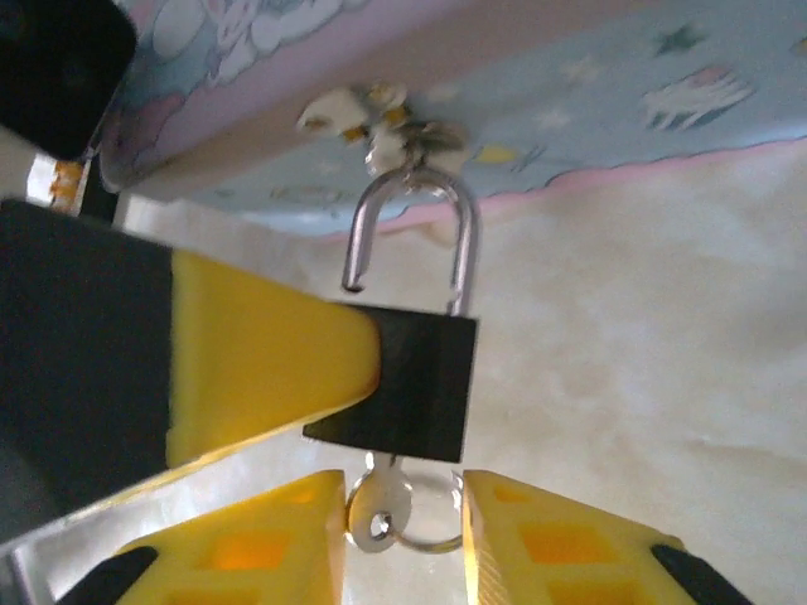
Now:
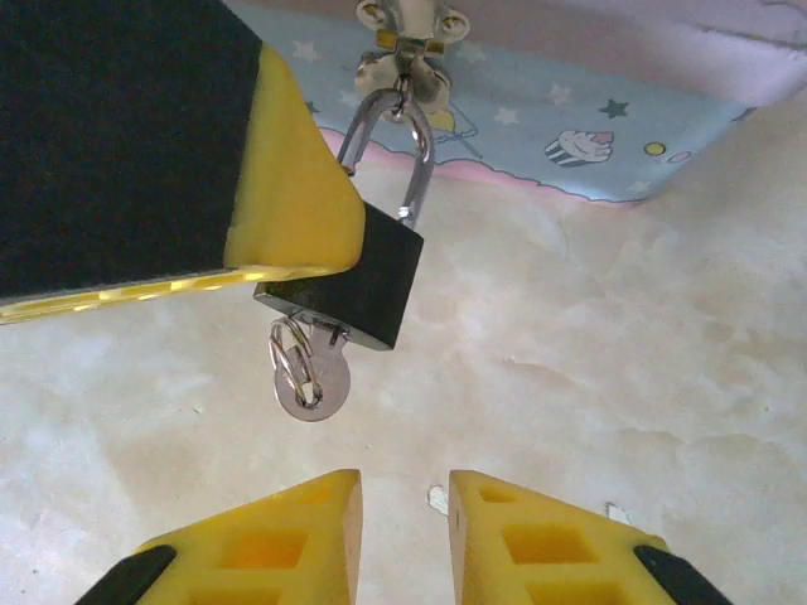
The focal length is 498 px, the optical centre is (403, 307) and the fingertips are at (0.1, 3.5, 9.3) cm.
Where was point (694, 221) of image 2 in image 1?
out of view
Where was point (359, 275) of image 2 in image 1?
[385, 398]
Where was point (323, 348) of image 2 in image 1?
[384, 470]
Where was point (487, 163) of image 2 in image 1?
[594, 164]
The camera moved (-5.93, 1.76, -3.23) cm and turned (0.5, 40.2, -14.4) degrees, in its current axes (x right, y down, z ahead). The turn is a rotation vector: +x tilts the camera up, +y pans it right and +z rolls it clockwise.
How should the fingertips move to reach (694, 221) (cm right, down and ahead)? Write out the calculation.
Same point in image 1: out of view, so can't triangulate
Depth by eye ≈ 16.4 cm
Right of the camera = (x - centre x) · depth / focal length = (694 - 403) · 16.4 / 498 = 9.6 cm
Down from the camera = (y - centre y) · depth / focal length = (221 - 307) · 16.4 / 498 = -2.8 cm
From the fingertips = (right, down, depth) - fingertips = (9.6, -2.8, 16.4) - (0.1, 3.5, 9.3) = (9.5, -6.3, 7.1) cm
Between the fingers? no
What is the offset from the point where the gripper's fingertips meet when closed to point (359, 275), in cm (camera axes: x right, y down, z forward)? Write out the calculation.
Same point in image 1: (385, 398)
Lens distortion: small
Corrected for the turn = (385, 398) rotated by (-0.5, -40.2, 14.4) degrees = (-83, 371)
Parallax in x = -83 - 359 = -442 px
Pixels from centre = -83 - 403 = -486 px
Depth = (focal length · move right - pixels from centre · move ahead) / parallax = (498 · (-5.93) - (-486) · (-3.23)) / (-442) = (-2953.14 - 1569.78) / (-442) = -4522.92 / (-442) = 10.2 cm
Right of the camera = (x - centre x) · depth / focal length = (359 - 403) · 10.2 / 498 = -0.9 cm
Down from the camera = (y - centre y) · depth / focal length = (275 - 307) · 10.2 / 498 = -0.7 cm
From the fingertips = (right, down, depth) - fingertips = (-0.9, -0.7, 10.2) - (0.1, 3.5, 9.3) = (-1.0, -4.2, 0.9) cm
Between the fingers? no
